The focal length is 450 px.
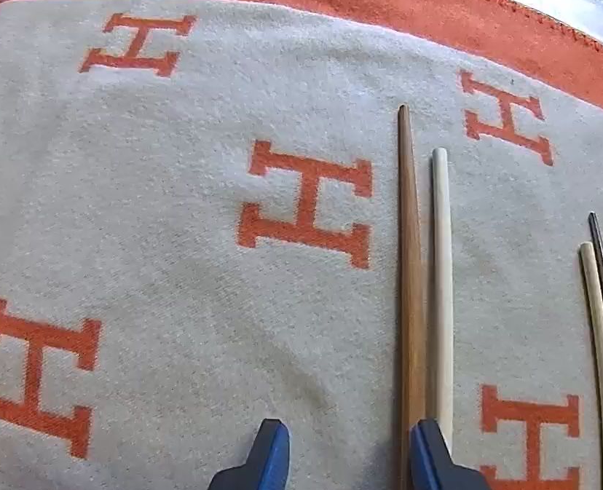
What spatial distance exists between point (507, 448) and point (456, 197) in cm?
9.6

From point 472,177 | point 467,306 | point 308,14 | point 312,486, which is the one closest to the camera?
point 312,486

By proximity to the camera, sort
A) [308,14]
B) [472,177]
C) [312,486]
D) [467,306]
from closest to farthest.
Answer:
[312,486] → [467,306] → [472,177] → [308,14]

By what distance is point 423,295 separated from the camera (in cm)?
14.9

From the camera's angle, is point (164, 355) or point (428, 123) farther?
point (428, 123)

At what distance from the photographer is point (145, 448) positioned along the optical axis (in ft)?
0.393

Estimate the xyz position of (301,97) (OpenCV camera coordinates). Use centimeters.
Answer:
(-0.1, -6.1, 17.8)

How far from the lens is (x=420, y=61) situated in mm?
196

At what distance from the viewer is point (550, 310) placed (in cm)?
15.3

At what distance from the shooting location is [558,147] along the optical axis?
18.8cm

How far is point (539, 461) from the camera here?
0.129m

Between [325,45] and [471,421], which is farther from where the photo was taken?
[325,45]

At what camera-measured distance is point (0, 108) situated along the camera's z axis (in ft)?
0.538

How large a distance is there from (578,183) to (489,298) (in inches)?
3.35

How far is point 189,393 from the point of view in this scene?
5.06 inches

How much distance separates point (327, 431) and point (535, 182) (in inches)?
5.40

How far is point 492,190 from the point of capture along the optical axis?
17.1 cm

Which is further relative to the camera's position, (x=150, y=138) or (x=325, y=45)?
(x=325, y=45)

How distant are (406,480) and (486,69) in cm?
19.3

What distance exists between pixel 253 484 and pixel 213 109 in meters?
0.136

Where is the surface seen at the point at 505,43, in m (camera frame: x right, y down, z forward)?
(0.109, -0.118, 0.216)

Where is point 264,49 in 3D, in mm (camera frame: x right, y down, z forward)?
(-18, -88, 187)

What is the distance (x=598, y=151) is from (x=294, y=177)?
16.1 cm
